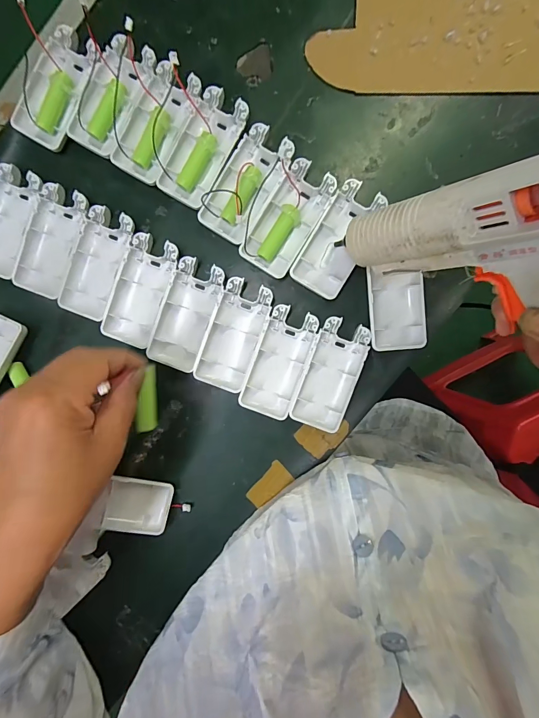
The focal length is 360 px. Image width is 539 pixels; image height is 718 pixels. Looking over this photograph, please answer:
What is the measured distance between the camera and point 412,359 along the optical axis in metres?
1.020

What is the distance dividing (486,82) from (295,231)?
195mm

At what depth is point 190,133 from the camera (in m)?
0.308

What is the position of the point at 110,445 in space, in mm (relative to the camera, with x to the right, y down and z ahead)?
(-100, 55, 227)

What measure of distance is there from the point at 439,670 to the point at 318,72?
1.353ft

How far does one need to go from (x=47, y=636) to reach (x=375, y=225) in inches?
14.20

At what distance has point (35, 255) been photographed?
1.074 feet

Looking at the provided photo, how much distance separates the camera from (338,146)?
1.020ft

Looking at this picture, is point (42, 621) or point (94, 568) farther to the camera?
point (94, 568)

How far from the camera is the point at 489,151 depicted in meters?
0.302

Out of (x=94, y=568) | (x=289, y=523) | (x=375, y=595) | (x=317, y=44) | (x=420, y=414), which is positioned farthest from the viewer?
(x=420, y=414)

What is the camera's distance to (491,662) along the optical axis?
171 millimetres

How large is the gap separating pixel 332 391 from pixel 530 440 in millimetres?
451

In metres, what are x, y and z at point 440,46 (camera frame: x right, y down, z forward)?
(0.140, -0.257, 0.296)

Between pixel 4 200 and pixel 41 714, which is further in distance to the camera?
pixel 4 200

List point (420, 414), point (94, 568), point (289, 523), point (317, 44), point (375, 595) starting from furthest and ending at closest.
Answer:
point (420, 414) → point (94, 568) → point (317, 44) → point (289, 523) → point (375, 595)

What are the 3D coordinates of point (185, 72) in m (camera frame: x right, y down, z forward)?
(-0.071, -0.244, 0.306)

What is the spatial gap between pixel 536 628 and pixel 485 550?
0.043 m

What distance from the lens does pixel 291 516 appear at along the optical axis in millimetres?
251

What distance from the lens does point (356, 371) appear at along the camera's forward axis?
0.312 meters

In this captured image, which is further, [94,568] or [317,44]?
[94,568]

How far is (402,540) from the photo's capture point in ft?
0.790

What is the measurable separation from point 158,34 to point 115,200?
0.471ft
